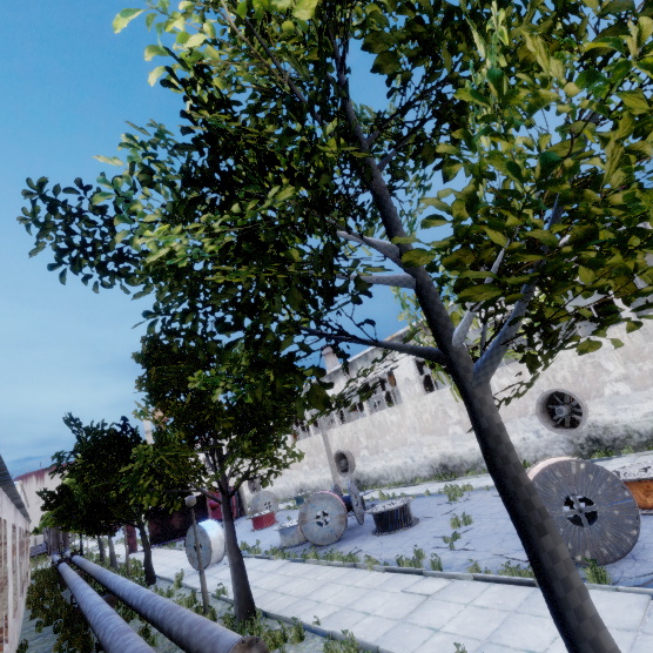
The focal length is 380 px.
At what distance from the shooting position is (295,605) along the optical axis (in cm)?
1012

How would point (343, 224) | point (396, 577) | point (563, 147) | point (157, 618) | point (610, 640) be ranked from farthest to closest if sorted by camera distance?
1. point (396, 577)
2. point (157, 618)
3. point (343, 224)
4. point (610, 640)
5. point (563, 147)

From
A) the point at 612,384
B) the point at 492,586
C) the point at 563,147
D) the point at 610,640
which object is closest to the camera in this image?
the point at 563,147

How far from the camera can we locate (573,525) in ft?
25.6

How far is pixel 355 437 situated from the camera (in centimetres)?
3056

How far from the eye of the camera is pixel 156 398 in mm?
8409

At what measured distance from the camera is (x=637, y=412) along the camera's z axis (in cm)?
1610

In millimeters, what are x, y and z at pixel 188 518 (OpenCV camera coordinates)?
(-12348, 17239, 33478)

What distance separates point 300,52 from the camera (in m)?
3.98

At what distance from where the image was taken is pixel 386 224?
13.6 feet

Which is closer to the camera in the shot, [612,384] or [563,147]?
[563,147]

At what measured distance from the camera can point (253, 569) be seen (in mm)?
15342

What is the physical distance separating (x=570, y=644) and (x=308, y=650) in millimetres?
6613

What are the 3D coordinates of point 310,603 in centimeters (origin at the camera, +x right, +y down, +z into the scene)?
(-42, 746, 998)

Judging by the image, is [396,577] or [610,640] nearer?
[610,640]

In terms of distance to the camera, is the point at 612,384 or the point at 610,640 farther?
the point at 612,384

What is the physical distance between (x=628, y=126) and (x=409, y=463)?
26.7 metres

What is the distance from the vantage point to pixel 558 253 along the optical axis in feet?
8.62

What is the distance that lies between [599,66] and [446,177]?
2120mm

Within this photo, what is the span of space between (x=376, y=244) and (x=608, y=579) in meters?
7.91

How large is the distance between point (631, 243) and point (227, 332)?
3.29 meters

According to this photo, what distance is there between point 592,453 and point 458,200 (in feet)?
64.1

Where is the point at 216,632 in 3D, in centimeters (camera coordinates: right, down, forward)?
(-187, 521, 631)
